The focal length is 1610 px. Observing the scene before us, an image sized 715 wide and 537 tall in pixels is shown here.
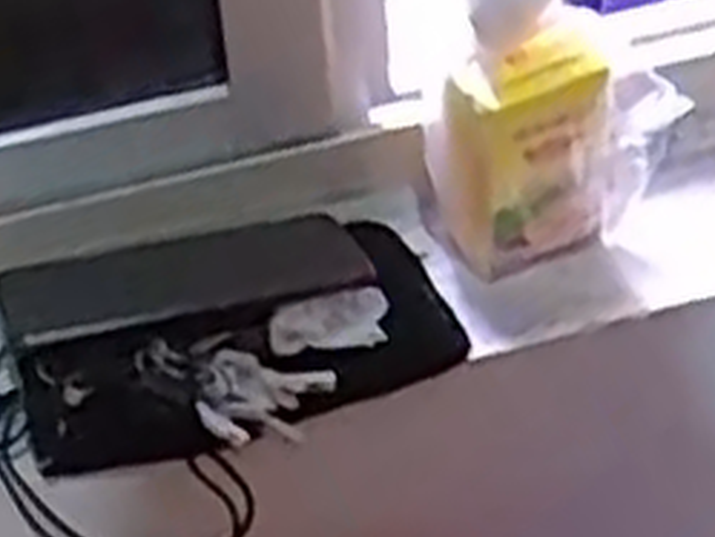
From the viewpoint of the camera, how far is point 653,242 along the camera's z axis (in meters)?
0.78

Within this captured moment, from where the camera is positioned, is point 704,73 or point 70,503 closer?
point 70,503

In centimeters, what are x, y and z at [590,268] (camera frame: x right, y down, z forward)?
(11.1, 0.0, 77.8)

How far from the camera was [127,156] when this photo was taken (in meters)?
0.73

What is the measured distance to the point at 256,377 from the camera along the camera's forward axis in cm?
69.2

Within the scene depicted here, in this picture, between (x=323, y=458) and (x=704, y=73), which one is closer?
(x=323, y=458)

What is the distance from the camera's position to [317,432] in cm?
69.1

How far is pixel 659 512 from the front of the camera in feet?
2.68

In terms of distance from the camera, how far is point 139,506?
70.1 centimetres

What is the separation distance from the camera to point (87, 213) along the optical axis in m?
0.74

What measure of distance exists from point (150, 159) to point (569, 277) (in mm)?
208

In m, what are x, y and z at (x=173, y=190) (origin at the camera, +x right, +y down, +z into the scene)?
(-0.086, -0.036, 0.747)

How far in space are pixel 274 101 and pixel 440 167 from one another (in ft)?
0.28

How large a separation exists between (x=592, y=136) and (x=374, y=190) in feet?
0.36

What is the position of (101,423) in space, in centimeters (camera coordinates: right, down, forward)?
(-10.9, 6.6, 68.1)

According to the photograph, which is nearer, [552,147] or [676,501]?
[552,147]

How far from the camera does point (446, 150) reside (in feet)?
2.42

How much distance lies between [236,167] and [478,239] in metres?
0.12

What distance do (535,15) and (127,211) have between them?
0.21 m

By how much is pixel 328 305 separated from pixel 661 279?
0.16 metres

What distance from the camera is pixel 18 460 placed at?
691 mm
